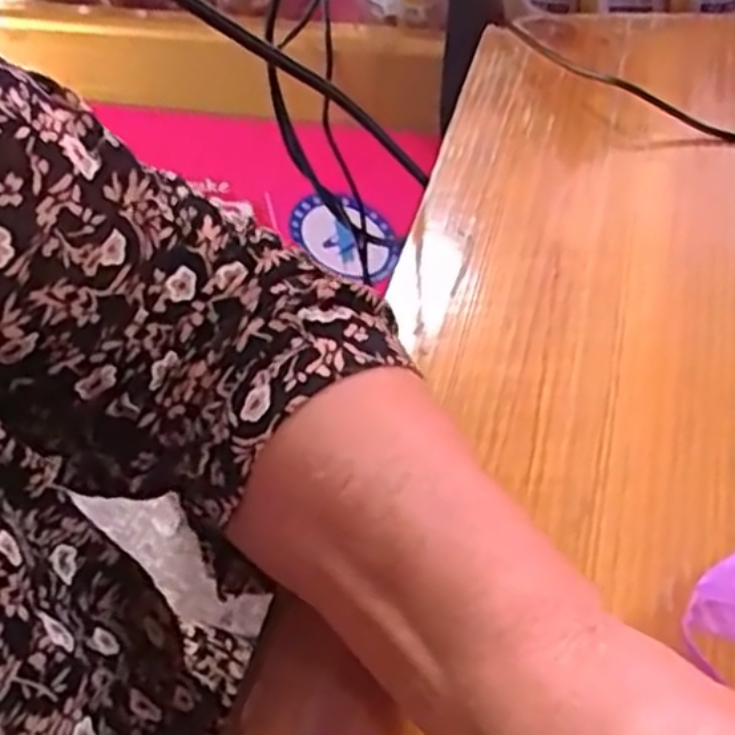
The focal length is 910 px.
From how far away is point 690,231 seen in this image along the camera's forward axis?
36.5 centimetres

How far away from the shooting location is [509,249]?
0.377 metres

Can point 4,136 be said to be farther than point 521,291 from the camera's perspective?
No

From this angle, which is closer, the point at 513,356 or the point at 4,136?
the point at 4,136

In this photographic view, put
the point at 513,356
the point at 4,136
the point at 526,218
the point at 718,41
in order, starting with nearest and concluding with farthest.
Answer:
1. the point at 4,136
2. the point at 513,356
3. the point at 526,218
4. the point at 718,41

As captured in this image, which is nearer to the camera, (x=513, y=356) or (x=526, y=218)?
(x=513, y=356)

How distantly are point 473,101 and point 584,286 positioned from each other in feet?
0.553

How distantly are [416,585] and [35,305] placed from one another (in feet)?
0.417

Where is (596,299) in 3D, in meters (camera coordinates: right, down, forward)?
(0.089, -0.027, 0.347)

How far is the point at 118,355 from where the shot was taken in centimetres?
27.2

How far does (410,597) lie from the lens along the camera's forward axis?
19.5 centimetres

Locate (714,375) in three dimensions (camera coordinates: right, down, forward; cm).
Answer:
(12.2, 0.3, 30.9)

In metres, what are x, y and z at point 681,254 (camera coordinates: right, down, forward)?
(0.128, -0.046, 0.357)

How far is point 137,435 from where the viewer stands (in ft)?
0.921

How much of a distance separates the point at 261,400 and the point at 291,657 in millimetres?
79

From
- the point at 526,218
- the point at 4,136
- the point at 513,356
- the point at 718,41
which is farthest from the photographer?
the point at 718,41

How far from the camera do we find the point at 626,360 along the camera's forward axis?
0.321 metres

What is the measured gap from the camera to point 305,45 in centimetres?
57.8

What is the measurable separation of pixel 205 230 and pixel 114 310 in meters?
0.039

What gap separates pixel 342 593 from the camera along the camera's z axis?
0.726ft

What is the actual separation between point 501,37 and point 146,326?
31.3cm

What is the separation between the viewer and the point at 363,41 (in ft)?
1.888

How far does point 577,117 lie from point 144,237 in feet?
0.804
